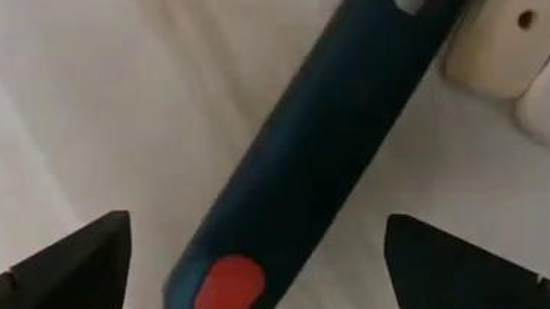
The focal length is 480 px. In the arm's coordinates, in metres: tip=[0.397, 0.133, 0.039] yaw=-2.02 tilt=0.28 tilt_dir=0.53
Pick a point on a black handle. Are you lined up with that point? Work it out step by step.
Black handle: pixel (343, 99)
Where the gripper would land: (265, 244)
Gap right in the image: about 0.016 m
Gap up in the image: about 0.033 m
Image right, in the arm's axes = (cos(yaw), sin(yaw)) = (cos(-2.02), sin(-2.02)) = (-0.434, -0.901)
Image up, in the arm's axes = (-sin(yaw), cos(yaw)) = (0.901, -0.434)
Move = gap right * image right + gap up * image up = 0.016 * (-0.434, -0.901) + 0.033 * (0.901, -0.434) = (0.023, -0.029) m
Goal = tip + move = (0.397, 0.133) + (0.023, -0.029) = (0.420, 0.104) m
Distance to move = sqrt(0.023^2 + (-0.029)^2) = 0.037 m
Lined up (within 0.02 m)? 0.037 >= 0.02, so no
